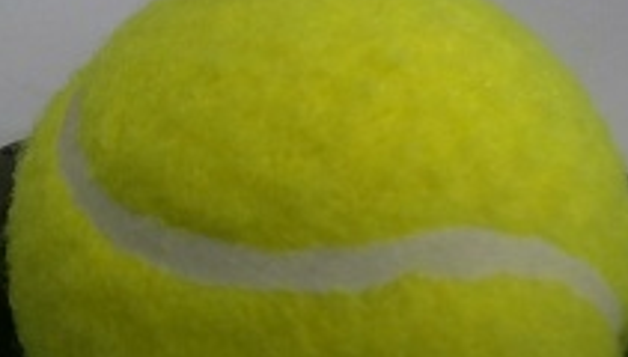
From where the picture was taken, the point at (608, 34) is about 35.4 cm away.
In terms of distance to the camera, between the point at (40, 31) and the point at (590, 49) the larger belongs to the point at (590, 49).
The estimated depth of the point at (4, 52) from the camera is 23.3 cm.
The point at (25, 99) is at a depth of 22.7 cm.
Along the camera's viewing axis, the point at (614, 43) is 35.2 cm out.
From the lens, the point at (49, 58) is about 23.8 cm away.
